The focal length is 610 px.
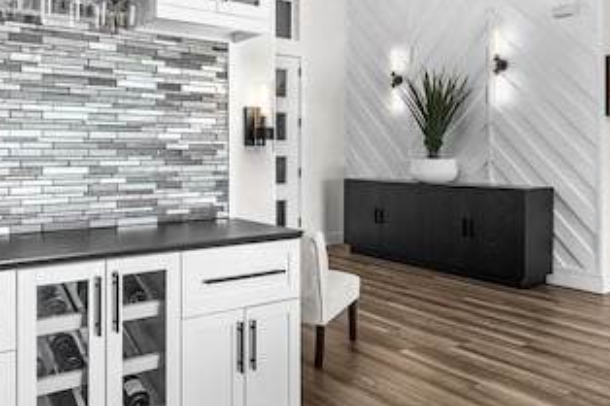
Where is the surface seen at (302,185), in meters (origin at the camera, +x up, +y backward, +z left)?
(0.22, -7.20, 0.04)

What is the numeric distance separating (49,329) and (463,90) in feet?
16.9

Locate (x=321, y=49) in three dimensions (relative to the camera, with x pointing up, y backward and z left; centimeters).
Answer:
(187, -729, -19)

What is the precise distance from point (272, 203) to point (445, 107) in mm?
3470

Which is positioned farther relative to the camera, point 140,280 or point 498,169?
point 498,169

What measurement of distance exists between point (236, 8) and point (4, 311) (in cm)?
145

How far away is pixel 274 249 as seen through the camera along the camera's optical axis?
7.78ft

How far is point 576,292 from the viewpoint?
17.6 ft

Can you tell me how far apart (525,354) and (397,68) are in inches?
157

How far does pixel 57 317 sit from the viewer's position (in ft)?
6.16

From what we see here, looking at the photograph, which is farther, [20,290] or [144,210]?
[144,210]

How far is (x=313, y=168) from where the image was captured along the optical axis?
7318mm

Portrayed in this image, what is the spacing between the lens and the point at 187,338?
6.99 feet

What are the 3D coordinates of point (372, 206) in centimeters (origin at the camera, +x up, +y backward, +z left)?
(-3, -671, -72)

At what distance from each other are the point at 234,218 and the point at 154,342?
35.5 inches

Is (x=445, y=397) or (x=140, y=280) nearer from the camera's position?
(x=140, y=280)

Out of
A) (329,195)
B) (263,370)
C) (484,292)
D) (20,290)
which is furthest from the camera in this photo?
(329,195)

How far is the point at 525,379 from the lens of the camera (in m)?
3.30

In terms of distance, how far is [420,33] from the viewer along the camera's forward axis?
6577 millimetres

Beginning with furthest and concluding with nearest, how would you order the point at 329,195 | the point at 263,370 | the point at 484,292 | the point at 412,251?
the point at 329,195 > the point at 412,251 > the point at 484,292 > the point at 263,370

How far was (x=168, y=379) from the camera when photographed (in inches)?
82.6

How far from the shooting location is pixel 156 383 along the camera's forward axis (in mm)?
2100

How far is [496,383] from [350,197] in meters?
3.96
